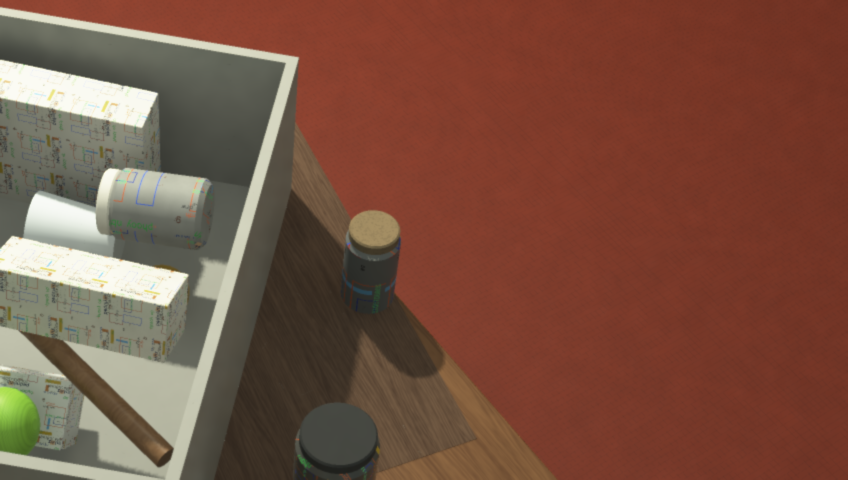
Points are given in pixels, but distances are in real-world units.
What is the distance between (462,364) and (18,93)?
105.0cm

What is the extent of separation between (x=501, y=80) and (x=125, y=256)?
1.360 m

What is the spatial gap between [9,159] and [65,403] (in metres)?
0.374

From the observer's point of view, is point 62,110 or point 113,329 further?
point 62,110

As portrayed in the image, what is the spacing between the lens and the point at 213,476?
5.657 ft

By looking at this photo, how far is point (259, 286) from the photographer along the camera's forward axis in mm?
1856

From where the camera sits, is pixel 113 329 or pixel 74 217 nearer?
pixel 113 329

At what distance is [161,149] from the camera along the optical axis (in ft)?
6.521

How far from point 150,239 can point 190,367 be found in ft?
0.497

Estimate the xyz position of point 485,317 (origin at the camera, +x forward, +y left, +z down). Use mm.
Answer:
(2742, -104, 131)

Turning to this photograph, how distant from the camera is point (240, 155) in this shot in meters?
1.977

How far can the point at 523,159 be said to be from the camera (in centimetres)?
300.3

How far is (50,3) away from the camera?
10.357ft

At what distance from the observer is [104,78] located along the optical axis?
1911mm

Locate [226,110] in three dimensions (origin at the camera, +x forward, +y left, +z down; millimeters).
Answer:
(1923, 235, -154)

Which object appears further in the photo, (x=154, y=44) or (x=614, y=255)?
(x=614, y=255)

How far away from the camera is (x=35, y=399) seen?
1672 mm
